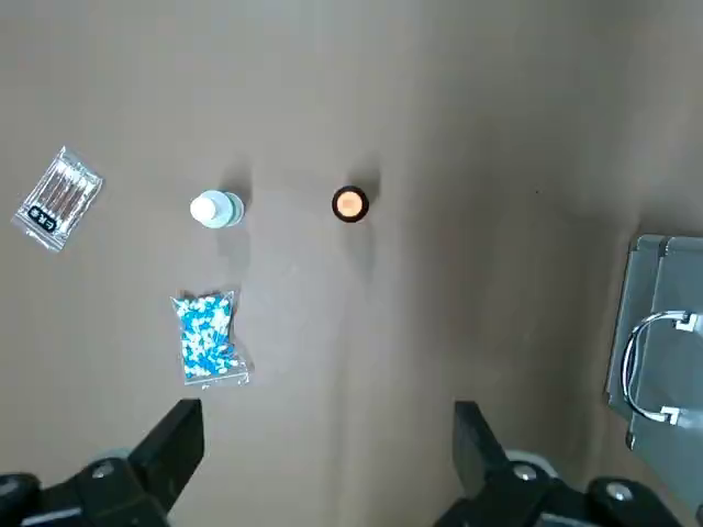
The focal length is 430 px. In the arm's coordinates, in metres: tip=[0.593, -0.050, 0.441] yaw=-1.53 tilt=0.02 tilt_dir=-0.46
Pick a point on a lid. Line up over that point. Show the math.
Lid: at (659, 362)
Spot straight below the gripper: (350, 270)
Gap right in the image ≈ 0.333 m
Gap up in the image ≈ -0.084 m
Image right, in the arm's axes = (cos(yaw), sin(yaw)) = (cos(-1.53), sin(-1.53)) = (0.041, -0.999)
Image up, in the arm's axes = (-sin(yaw), cos(yaw)) = (0.999, 0.041)
Move = gap right · image right + gap up · image up = 0.333 · (0.041, -0.999) + (-0.084) · (0.999, 0.041) = (-0.070, -0.336) m
Target = tip + move = (0.593, -0.050) + (-0.070, -0.336) = (0.523, -0.386) m
Length of the move = √((-0.070)² + (-0.336)²) = 0.343 m
Already lined up (within 0.02 m)? 0.343 ≥ 0.02, so no
